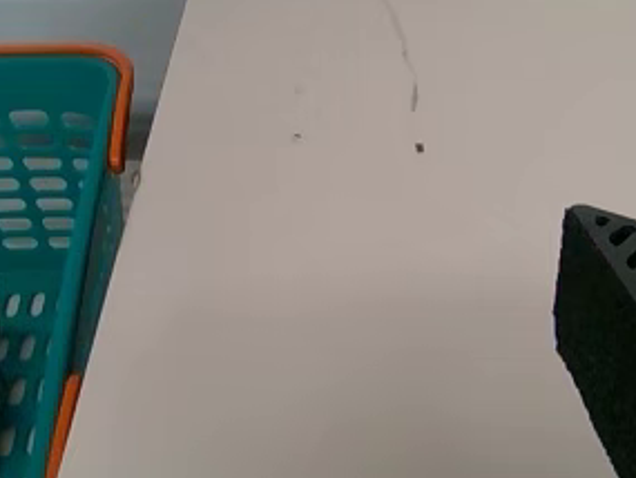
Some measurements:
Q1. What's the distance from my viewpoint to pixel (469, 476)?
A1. 30 cm

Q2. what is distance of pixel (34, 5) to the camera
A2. 69 cm

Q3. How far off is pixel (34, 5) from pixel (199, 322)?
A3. 44 cm

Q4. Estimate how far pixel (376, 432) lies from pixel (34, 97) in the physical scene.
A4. 35 cm

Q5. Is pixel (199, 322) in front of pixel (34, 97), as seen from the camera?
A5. yes

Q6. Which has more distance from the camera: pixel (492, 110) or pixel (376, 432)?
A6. pixel (492, 110)

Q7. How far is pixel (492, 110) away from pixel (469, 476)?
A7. 19 cm

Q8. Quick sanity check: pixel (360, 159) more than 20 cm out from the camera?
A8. yes

